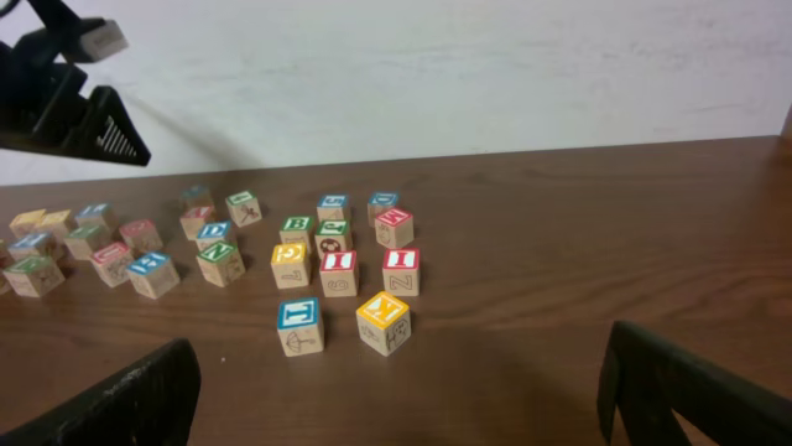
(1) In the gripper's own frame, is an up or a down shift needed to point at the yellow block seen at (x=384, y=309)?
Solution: down
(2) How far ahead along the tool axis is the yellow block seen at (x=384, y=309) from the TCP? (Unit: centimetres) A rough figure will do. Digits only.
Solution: 18
